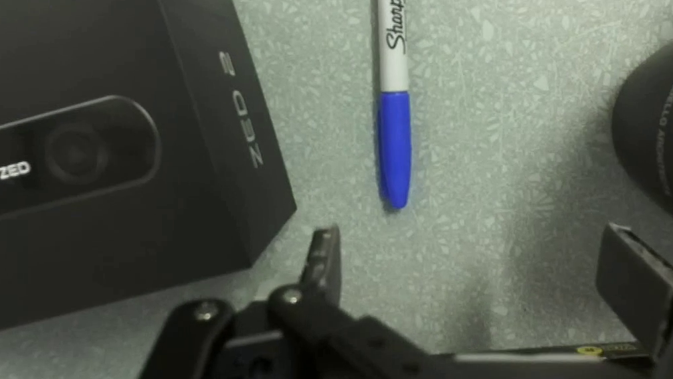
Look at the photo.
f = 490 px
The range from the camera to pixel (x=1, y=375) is 27 cm.
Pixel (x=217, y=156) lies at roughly 16 cm from the camera.
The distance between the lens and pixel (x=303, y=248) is 24 cm.
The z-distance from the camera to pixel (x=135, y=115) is 15 cm.
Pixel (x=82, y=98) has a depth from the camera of 15 cm.
